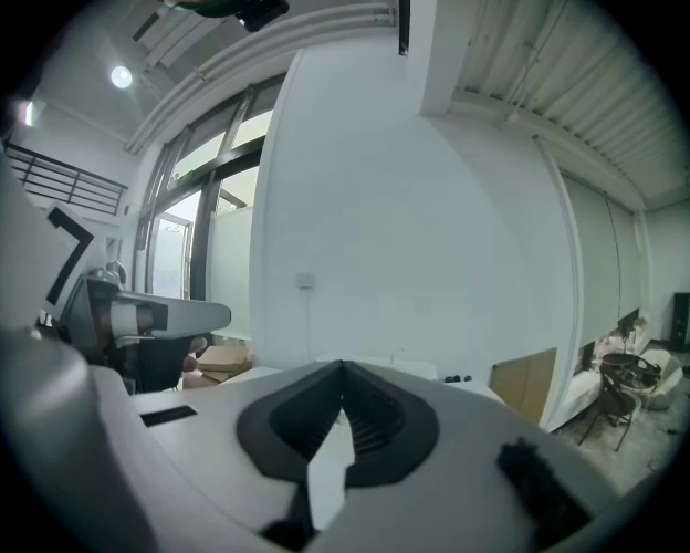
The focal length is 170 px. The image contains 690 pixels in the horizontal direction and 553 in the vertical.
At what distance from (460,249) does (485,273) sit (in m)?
0.20

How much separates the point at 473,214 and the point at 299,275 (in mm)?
1030

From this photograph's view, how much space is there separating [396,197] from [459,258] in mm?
464

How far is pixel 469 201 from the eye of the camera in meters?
0.77

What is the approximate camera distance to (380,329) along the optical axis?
2.703ft

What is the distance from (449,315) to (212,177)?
252.6 cm

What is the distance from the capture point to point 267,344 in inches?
36.87

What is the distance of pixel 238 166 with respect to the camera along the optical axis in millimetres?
1444

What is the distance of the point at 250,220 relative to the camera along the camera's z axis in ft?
4.55

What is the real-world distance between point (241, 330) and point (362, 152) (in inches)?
68.12

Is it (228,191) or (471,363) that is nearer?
(471,363)

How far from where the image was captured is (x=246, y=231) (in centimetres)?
139.4

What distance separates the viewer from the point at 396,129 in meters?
0.86

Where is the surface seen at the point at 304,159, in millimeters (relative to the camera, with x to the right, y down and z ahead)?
(-265, -773, 960)

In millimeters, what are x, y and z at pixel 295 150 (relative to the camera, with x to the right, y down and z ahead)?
(-340, -874, 979)

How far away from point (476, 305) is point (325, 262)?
0.84 m

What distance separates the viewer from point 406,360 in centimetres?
78.7

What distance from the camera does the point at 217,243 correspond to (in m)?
1.48

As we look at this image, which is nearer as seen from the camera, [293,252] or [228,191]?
[293,252]

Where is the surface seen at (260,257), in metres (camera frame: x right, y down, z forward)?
(-0.519, -0.120, 0.957)
